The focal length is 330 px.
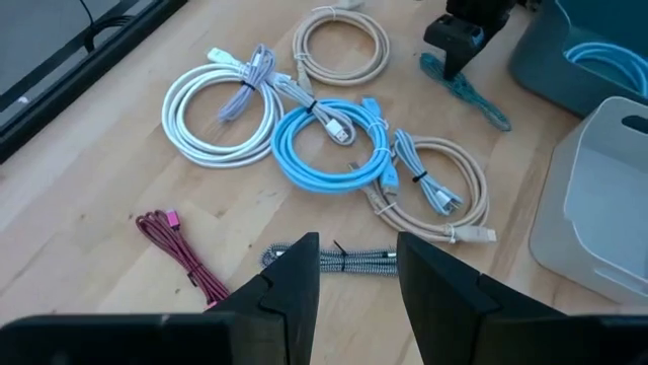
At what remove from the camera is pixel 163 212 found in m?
0.36

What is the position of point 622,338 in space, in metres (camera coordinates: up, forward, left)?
(-0.017, 0.035, -0.032)

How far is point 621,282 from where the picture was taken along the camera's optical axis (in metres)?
0.30

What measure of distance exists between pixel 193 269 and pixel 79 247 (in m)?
0.13

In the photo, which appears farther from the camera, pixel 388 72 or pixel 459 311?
pixel 388 72

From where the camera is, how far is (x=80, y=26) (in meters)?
1.54

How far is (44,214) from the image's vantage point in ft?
1.17

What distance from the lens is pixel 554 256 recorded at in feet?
1.11

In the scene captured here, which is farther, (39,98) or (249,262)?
(39,98)

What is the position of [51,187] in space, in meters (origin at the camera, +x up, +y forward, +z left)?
(-0.001, 0.368, 0.313)

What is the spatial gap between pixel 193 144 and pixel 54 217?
16.7cm

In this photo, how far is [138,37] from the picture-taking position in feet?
1.48

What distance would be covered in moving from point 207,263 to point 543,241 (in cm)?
36.0

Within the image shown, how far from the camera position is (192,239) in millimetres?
355

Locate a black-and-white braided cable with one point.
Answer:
(339, 261)

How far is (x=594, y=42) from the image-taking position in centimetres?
48.4

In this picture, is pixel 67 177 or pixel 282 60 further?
pixel 282 60

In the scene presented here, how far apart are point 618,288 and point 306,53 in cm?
44.7
